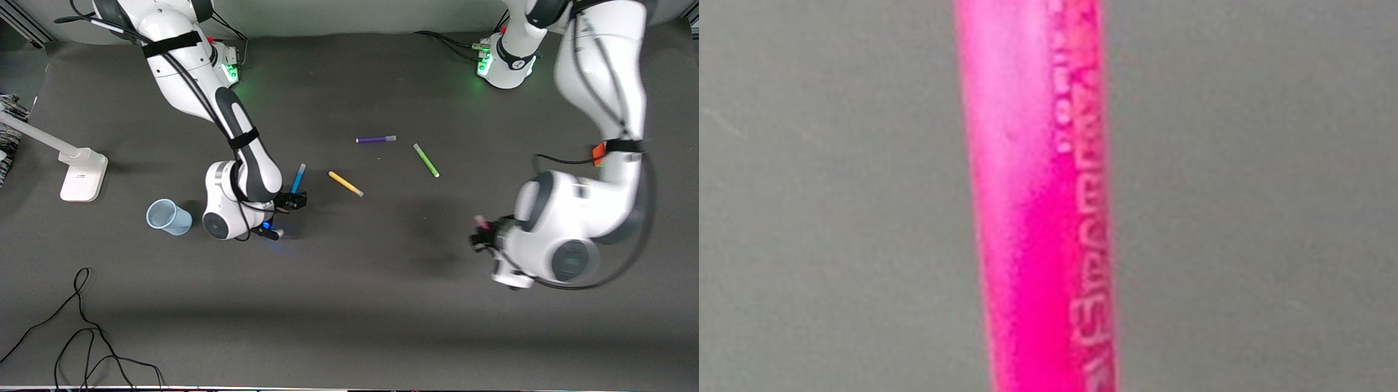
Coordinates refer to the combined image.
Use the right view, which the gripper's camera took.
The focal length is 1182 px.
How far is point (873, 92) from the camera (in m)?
0.348
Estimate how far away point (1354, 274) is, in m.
0.351
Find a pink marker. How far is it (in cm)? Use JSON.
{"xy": [1032, 174], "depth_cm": 12.2}
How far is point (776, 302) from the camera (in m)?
0.397
